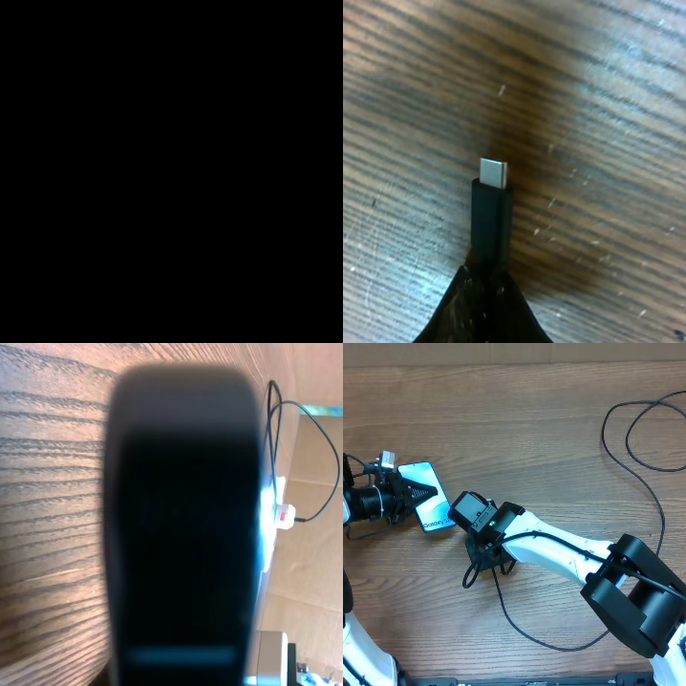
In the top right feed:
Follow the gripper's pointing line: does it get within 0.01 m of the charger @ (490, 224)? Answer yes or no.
No
